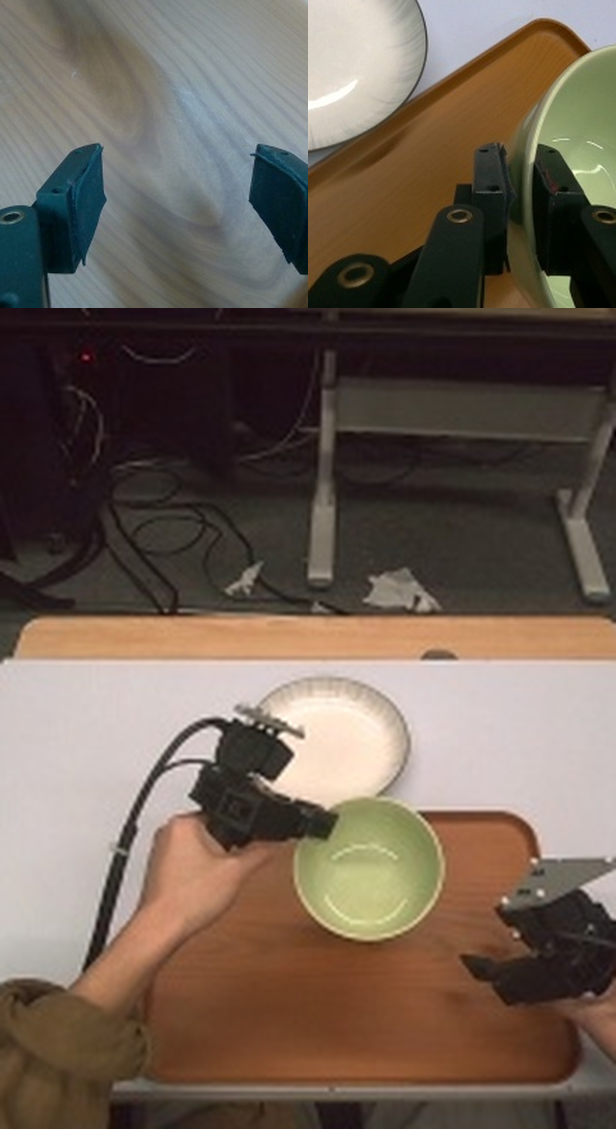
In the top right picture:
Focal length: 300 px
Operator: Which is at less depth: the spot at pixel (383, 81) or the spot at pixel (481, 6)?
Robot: the spot at pixel (383, 81)
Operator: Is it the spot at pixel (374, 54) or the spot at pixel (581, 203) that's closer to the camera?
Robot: the spot at pixel (581, 203)
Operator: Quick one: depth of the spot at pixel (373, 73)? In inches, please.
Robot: roughly 8.9 inches
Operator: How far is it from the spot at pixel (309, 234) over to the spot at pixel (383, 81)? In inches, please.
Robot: roughly 4.4 inches
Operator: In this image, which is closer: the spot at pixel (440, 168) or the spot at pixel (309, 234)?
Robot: the spot at pixel (309, 234)
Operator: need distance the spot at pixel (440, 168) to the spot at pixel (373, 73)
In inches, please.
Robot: roughly 3.3 inches
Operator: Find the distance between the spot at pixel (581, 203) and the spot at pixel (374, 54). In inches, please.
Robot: roughly 8.0 inches
